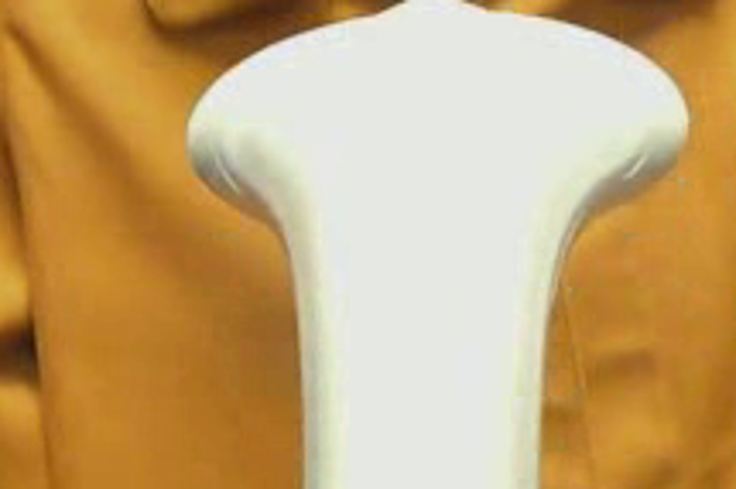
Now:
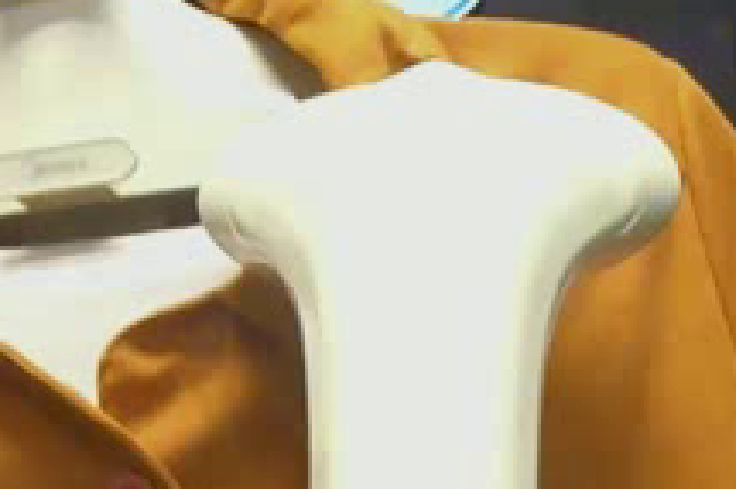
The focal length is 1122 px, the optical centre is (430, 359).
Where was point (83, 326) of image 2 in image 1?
out of view
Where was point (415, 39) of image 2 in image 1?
out of view
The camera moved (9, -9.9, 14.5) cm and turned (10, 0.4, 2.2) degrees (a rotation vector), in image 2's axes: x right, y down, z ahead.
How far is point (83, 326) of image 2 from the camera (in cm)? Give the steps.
Same point in image 1: out of view, so can't triangulate
Depth: about 29.8 cm
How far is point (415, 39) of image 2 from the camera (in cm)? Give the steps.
Same point in image 1: out of view, so can't triangulate
Depth: about 32.8 cm
